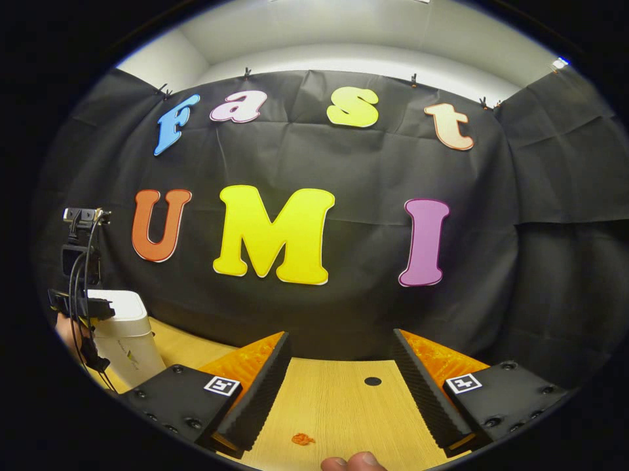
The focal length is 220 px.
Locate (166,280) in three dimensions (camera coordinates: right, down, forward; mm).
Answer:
(-535, 170, 591)

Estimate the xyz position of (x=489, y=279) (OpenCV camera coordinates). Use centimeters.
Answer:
(63.6, 18.3, 55.8)

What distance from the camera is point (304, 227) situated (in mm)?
598

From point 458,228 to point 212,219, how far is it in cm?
80.4

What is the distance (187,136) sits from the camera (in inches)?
24.19

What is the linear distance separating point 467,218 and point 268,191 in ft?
2.19

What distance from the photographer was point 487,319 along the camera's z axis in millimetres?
546

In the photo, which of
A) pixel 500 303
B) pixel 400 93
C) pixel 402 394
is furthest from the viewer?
pixel 400 93

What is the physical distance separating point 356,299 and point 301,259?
21.3cm

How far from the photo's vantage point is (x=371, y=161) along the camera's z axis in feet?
2.03

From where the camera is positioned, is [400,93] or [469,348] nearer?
[469,348]

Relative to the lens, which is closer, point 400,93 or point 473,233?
point 473,233

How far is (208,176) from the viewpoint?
2.042ft

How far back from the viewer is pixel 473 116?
24.44 inches

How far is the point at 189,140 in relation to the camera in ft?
2.01

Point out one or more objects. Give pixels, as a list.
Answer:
- small orange scrap (302, 439)
- wooden table (341, 405)

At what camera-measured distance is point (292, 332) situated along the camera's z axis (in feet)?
2.00

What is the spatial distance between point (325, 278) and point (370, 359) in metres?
0.41
